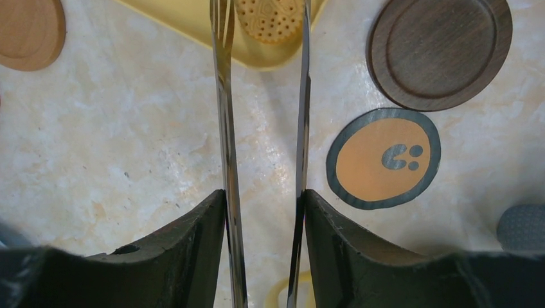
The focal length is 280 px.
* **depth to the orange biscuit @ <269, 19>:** 19 cm
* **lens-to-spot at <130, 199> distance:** 27 cm
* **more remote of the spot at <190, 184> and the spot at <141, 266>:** the spot at <190, 184>
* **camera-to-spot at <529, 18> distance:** 18 cm
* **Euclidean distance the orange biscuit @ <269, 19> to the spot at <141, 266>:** 18 cm
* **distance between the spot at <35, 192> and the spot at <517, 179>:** 45 cm
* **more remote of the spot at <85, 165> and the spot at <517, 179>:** the spot at <85, 165>
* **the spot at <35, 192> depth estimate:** 29 cm
